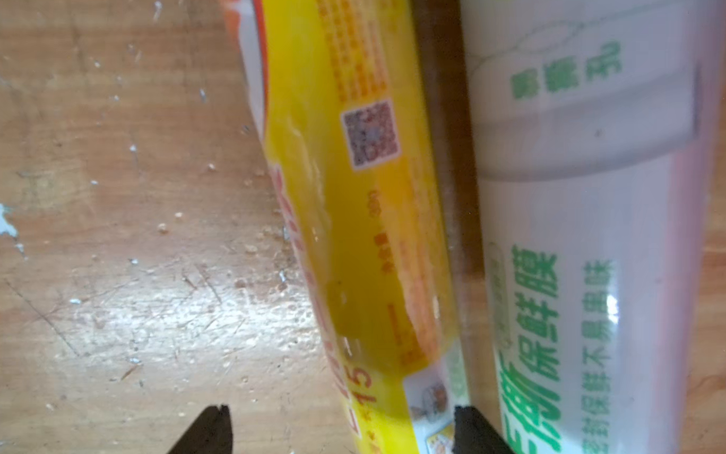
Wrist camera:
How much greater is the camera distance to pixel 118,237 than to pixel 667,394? 0.8in.
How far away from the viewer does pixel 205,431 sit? 3.2in.
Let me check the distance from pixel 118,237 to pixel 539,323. 4.9in.
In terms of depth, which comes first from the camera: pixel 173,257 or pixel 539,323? Pixel 539,323.
